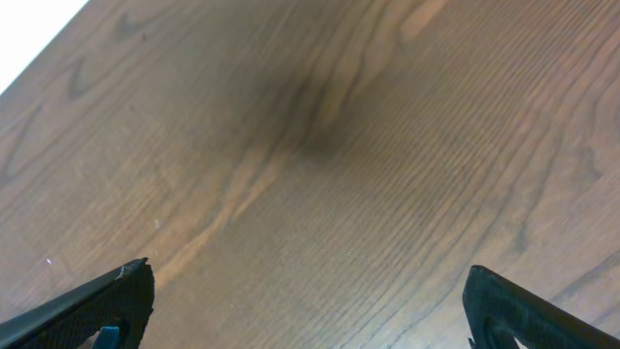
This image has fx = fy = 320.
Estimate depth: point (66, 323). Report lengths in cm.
approximately 6.3 cm
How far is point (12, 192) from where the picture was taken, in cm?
approximately 36.5 cm
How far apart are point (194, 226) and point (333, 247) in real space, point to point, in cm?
approximately 13.4 cm
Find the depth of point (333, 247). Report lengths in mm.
approximately 270 mm
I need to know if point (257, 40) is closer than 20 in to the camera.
yes
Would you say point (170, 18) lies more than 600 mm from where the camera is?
no
